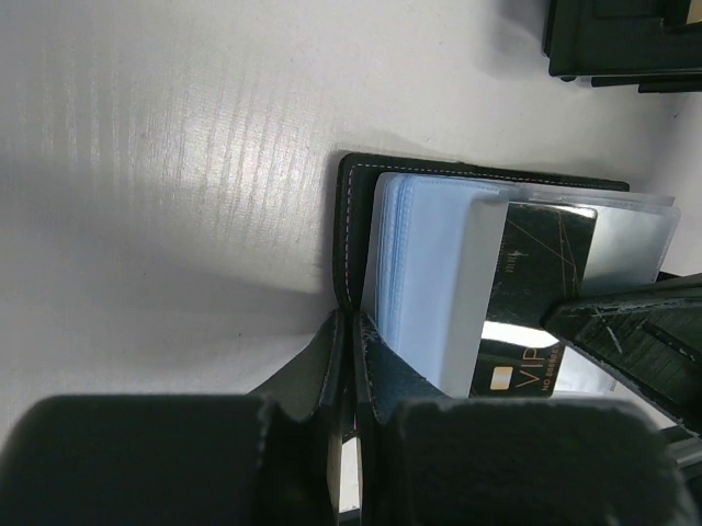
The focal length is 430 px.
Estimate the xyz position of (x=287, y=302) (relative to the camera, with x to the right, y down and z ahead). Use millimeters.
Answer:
(-19, 12, 144)

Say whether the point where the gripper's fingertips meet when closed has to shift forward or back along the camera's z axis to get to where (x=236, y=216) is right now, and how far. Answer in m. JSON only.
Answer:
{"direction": "back", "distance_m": 0.023}

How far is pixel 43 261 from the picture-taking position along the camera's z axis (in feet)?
0.352

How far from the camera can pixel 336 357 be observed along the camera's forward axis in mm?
99

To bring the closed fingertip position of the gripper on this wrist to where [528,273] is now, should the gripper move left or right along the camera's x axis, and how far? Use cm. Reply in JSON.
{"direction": "right", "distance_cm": 7.1}

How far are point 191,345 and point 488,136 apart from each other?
131mm

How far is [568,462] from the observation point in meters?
0.029

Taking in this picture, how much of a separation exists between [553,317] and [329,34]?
0.433 ft

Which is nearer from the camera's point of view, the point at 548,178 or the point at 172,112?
the point at 172,112

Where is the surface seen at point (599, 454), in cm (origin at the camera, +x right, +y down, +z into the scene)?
(1.8, 1.3, 3.0)

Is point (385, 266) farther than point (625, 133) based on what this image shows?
No

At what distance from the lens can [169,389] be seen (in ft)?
0.437

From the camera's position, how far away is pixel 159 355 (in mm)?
128

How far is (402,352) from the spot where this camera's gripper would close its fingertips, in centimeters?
2.5

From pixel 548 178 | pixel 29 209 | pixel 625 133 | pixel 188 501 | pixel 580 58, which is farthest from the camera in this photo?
pixel 625 133

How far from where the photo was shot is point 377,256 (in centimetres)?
14.0

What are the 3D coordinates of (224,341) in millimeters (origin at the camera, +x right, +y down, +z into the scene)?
(-39, 23, 137)

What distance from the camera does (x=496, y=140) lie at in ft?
0.546

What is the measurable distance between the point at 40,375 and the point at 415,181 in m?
0.119

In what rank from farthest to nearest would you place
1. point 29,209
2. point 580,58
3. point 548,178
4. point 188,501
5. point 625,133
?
point 625,133 → point 548,178 → point 580,58 → point 29,209 → point 188,501

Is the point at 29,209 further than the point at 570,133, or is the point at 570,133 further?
the point at 570,133

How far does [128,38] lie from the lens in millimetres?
102

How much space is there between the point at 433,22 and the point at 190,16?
7.7 cm

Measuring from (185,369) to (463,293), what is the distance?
0.323 feet

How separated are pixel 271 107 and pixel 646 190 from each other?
215mm

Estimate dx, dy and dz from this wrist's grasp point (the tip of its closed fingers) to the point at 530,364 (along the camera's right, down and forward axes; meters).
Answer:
(0.079, 0.023, 0.028)

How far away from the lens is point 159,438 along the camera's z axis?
31mm
